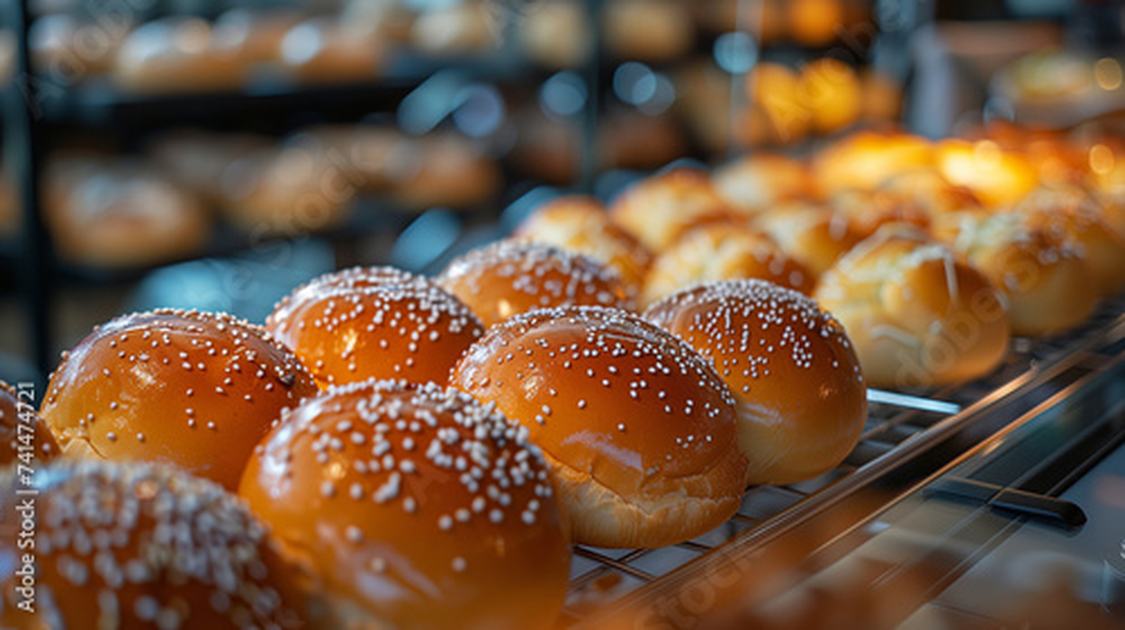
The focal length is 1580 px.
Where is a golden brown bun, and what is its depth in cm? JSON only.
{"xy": [615, 421], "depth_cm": 55.5}
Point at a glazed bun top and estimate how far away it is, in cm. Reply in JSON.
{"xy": [174, 392], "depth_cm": 54.4}
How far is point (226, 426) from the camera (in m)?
0.54
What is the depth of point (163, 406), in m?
0.54
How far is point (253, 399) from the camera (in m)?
0.55
